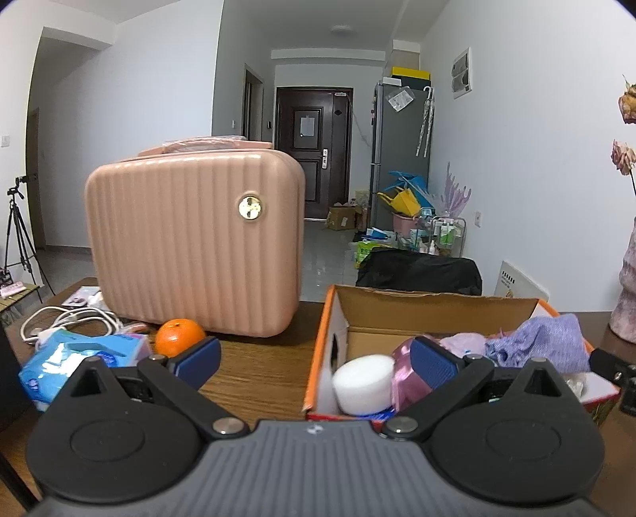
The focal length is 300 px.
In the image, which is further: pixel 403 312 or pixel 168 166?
pixel 403 312

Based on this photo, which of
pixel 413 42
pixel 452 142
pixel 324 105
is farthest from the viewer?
pixel 324 105

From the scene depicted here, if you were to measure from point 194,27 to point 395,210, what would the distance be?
8.507 feet

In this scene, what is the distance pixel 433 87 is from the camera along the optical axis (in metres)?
2.359

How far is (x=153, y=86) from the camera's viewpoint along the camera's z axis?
211.1cm

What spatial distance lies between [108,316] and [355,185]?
4457mm

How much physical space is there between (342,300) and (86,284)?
1.758 feet

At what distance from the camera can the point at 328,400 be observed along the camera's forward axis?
235mm

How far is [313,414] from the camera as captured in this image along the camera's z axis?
18.4cm

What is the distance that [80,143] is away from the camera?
91.21 inches

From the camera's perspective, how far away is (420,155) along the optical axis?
2.645 m

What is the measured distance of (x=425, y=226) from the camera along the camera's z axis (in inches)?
76.72

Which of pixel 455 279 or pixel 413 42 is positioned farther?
pixel 413 42

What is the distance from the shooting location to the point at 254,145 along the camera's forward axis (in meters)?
0.367

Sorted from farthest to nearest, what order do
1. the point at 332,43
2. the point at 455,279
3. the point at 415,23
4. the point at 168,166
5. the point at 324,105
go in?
the point at 324,105, the point at 332,43, the point at 415,23, the point at 455,279, the point at 168,166

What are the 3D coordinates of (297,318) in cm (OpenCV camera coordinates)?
(-2.9, 7.9, 44.3)

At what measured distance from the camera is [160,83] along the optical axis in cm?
210.0

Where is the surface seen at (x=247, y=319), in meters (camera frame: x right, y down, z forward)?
(-0.085, 0.066, 0.358)

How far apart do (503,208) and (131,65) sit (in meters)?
3.375

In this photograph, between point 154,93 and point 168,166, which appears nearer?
point 168,166

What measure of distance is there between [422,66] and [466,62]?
1445mm

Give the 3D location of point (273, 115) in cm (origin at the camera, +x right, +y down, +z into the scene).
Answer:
(-66.4, -232.4, 414.8)

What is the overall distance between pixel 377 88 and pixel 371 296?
9.109ft
